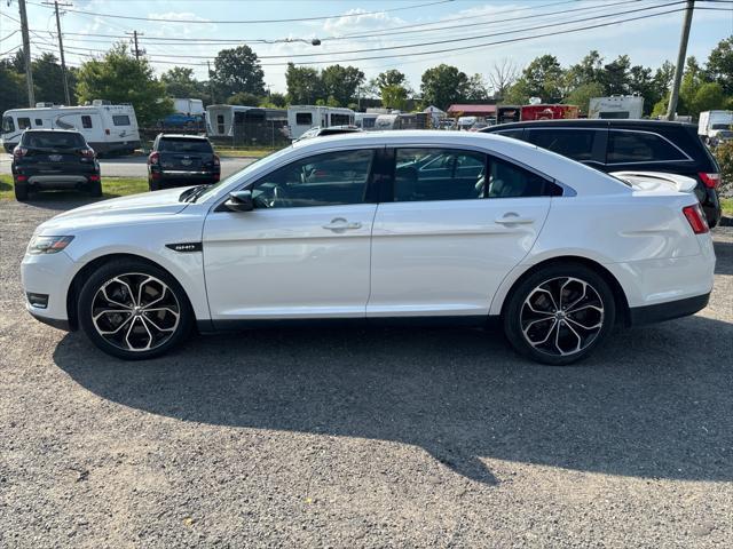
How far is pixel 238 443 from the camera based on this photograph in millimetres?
3193

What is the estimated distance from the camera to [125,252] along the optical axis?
3.98 m

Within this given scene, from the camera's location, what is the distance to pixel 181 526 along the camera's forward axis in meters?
2.53

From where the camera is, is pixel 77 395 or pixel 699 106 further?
pixel 699 106

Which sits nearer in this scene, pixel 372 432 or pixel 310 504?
pixel 310 504

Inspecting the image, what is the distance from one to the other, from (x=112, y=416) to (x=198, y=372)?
709 millimetres

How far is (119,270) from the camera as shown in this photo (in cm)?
404

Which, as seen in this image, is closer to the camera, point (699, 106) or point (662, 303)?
point (662, 303)

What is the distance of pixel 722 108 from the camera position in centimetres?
6450

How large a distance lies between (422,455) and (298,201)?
1.96 meters

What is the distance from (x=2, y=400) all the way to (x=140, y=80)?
42.1m

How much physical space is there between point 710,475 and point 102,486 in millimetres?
3105

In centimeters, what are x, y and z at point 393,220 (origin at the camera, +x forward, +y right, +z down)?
(393, 19, -38)

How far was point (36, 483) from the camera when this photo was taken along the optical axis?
2840mm

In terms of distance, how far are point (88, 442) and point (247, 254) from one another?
1529mm

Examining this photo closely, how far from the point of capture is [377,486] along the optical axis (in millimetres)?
2824

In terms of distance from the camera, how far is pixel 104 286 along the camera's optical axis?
406 centimetres

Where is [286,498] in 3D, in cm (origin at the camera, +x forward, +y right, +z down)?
(273, -39, 109)

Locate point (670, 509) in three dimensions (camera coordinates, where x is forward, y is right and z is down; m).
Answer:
(2.65, 1.43, 1.11)

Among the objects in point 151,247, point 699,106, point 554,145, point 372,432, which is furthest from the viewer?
point 699,106

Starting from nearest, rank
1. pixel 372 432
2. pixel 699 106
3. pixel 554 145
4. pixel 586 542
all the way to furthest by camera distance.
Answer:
pixel 586 542
pixel 372 432
pixel 554 145
pixel 699 106

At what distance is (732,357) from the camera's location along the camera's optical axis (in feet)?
14.4

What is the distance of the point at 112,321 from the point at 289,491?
2.17 metres
